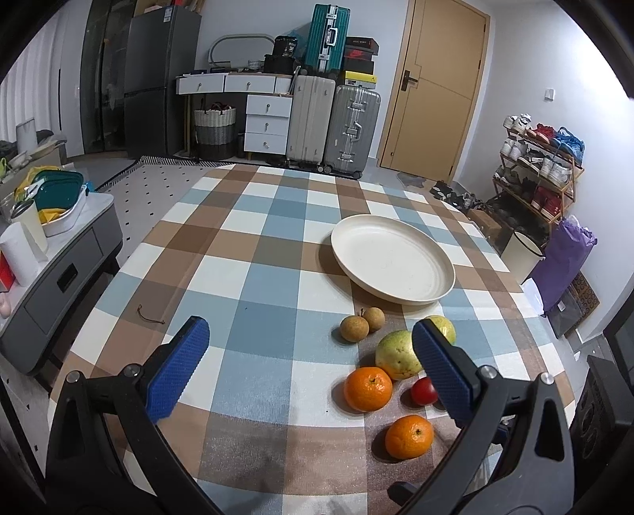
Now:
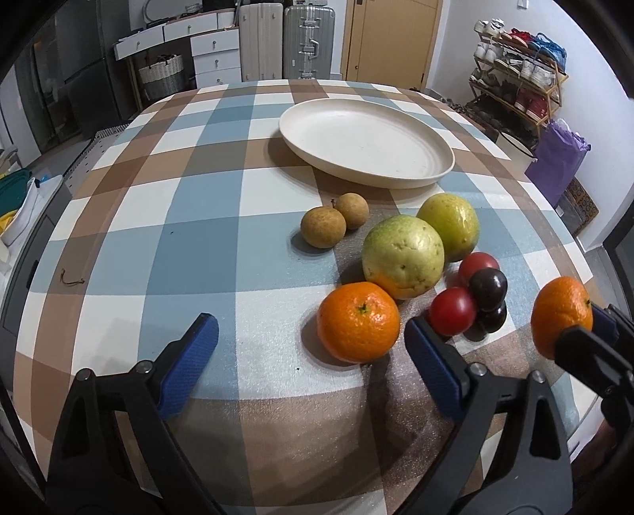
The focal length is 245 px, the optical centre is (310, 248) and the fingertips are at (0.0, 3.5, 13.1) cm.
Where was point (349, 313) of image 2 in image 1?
[365, 383]
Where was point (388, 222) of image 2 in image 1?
[395, 334]
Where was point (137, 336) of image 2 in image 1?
[216, 376]
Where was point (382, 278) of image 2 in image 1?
[386, 366]
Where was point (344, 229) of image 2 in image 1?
[367, 332]
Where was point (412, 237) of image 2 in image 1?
[407, 346]
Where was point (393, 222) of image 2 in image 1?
[398, 335]
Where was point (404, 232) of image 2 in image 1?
[403, 343]
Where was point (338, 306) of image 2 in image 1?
[359, 378]
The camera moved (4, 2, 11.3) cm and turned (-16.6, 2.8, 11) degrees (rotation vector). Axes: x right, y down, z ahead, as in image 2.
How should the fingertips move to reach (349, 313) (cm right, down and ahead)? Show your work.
In image 1: (365, 383)
Lens distortion: too large to triangulate
Depth: about 13.4 cm
Right of the camera: about 2.2 cm
Down from the camera: about 3.7 cm
From the fingertips = (right, down, depth) - fingertips = (2.2, 3.7, 13.4) - (0.0, 3.5, 13.1) = (2.2, 0.2, 0.3) cm
Between the fingers? maybe
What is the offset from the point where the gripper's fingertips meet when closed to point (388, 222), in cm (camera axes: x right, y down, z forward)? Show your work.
In image 1: (395, 334)
Lens distortion: too large to triangulate
Depth: about 16.0 cm
Right of the camera: about 5.3 cm
Down from the camera: about -1.8 cm
From the fingertips = (right, down, depth) - fingertips = (5.3, -1.8, 16.0) - (0.0, 3.5, 13.1) = (5.3, -5.3, 2.9) cm
Between the fingers? no
